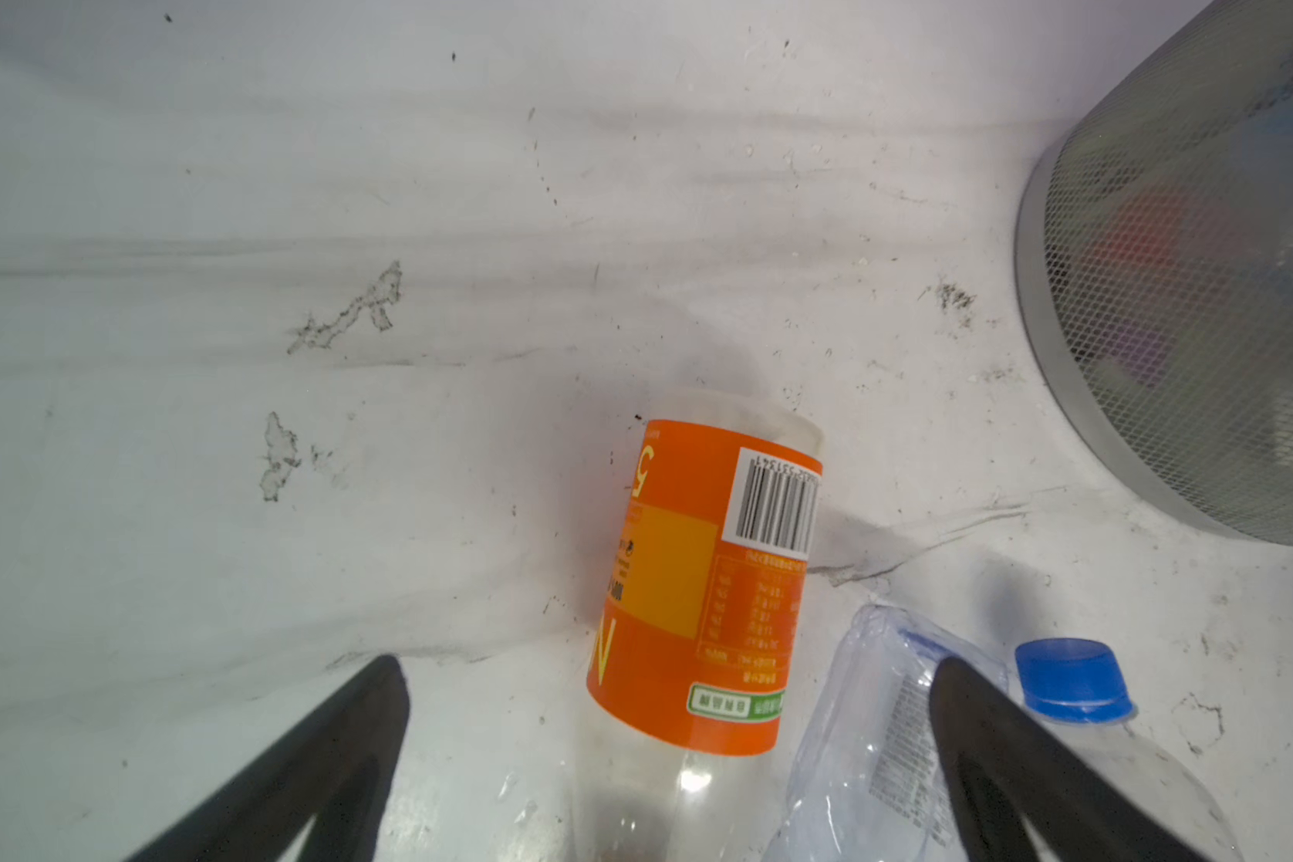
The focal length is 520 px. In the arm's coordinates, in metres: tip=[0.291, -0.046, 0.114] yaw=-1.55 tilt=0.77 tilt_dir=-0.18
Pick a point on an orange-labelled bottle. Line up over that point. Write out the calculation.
Orange-labelled bottle: at (698, 578)
Spot straight below the gripper: (644, 646)
Gap right in the picture ~ 0.013 m
Gap up in the picture ~ 0.016 m
Picture right, in the arm's axes = (cos(yaw), sin(yaw)) = (cos(-1.55), sin(-1.55)) = (0.021, -1.000)
Picture up, in the arm's axes = (-sin(yaw), cos(yaw)) = (1.000, 0.021)
Move = gap right * picture right + gap up * picture up = 0.013 * (0.021, -1.000) + 0.016 * (1.000, 0.021) = (0.016, -0.013) m
Target = tip + move = (0.291, -0.046) + (0.016, -0.013) = (0.307, -0.059) m
Length of the move = sqrt(0.016**2 + (-0.013)**2) = 0.021 m
Already lined up (within 0.02 m)? 0.021 >= 0.02, so no
